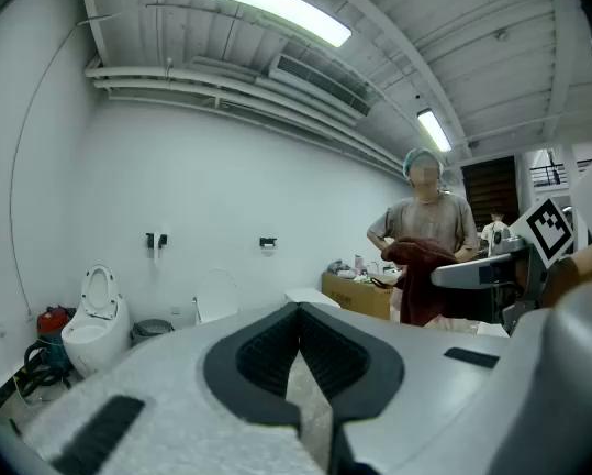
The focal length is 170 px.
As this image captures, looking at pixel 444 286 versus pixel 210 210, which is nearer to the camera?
pixel 444 286

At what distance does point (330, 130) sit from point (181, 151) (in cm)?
181.2

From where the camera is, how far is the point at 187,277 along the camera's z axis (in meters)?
1.48

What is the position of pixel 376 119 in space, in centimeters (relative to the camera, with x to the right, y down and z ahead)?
(122.5, -177.1, 199.7)

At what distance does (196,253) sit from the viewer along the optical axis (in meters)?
1.52

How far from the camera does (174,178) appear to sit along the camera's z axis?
1378 mm

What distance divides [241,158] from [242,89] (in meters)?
0.74

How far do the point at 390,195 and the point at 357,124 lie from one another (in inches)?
68.54

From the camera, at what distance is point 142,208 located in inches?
48.68

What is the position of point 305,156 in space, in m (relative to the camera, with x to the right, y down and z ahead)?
(0.139, -1.131, 2.150)

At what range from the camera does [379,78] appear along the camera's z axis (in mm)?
1265

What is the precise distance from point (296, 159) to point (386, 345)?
2288mm

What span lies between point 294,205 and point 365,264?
1.68 metres

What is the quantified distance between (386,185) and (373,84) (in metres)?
2.31

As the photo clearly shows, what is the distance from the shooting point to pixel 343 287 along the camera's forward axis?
1.93 m

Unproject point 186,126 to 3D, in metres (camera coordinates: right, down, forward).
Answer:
(-1.211, -1.185, 1.380)

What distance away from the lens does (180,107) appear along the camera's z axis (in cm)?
131.7

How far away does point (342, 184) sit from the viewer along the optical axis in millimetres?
2486

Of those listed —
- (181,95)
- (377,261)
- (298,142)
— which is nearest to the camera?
(181,95)

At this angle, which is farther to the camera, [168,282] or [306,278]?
[306,278]

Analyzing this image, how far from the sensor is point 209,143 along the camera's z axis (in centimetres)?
152.7

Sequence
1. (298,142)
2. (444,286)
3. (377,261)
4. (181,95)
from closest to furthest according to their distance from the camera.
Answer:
1. (444,286)
2. (181,95)
3. (298,142)
4. (377,261)

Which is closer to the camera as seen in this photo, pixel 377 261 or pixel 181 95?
pixel 181 95
